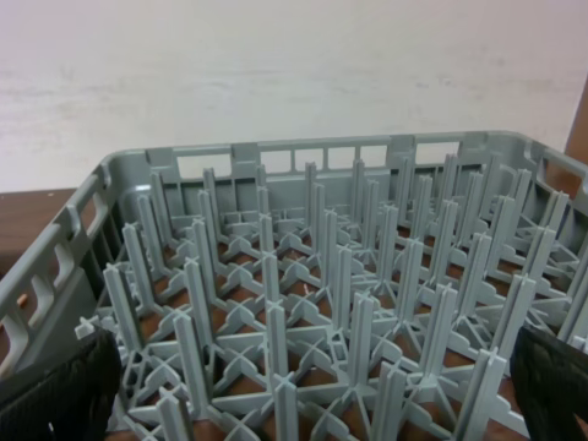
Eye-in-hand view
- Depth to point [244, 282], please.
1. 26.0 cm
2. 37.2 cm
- 2.
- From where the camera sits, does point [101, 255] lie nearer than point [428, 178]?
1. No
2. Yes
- 2.
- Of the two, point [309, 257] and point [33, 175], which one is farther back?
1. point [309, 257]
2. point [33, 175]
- 2.
